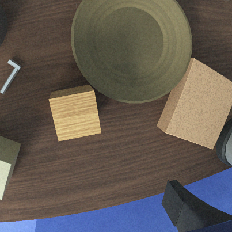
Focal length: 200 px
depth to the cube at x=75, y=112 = 20.7 centimetres
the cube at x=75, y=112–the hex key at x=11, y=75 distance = 9.4 centimetres
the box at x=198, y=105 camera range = 26.1 centimetres
